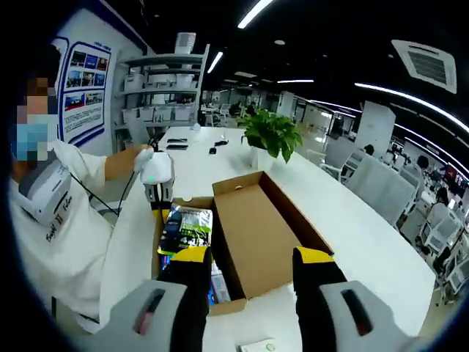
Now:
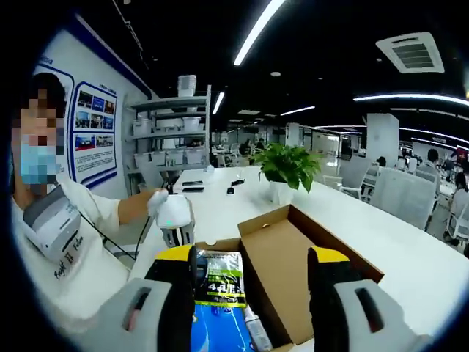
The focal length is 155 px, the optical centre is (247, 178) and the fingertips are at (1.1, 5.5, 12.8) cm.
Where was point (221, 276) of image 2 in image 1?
[192, 230]
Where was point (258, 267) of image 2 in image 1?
[225, 225]
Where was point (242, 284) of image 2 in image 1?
[210, 239]
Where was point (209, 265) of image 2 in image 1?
[183, 219]
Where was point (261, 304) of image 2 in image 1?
[225, 261]
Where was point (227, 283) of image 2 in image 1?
[197, 237]
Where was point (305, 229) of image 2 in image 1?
[273, 197]
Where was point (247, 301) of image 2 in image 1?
[213, 256]
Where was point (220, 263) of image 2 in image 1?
[193, 219]
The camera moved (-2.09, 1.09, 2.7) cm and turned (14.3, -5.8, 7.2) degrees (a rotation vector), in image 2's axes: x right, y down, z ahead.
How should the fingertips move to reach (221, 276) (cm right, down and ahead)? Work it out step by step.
Same point in image 1: (192, 230)
Lens distortion: too large to triangulate
Depth by eye: about 27.7 cm
Right of the camera: about -5.7 cm
Down from the camera: about 20.7 cm
From the fingertips = (right, down, depth) - fingertips = (-5.7, 20.7, 27.7) - (1.1, 5.5, 12.8) = (-6.8, 15.2, 14.9) cm
Is that point where the fingertips would close? no
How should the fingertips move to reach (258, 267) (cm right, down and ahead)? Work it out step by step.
Same point in image 1: (225, 225)
Lens distortion: too large to triangulate
Depth by eye: about 27.1 cm
Right of the camera: about 2.1 cm
Down from the camera: about 17.6 cm
From the fingertips = (right, down, depth) - fingertips = (2.1, 17.6, 27.1) - (1.1, 5.5, 12.8) = (1.0, 12.1, 14.3) cm
Is that point where the fingertips would close? no
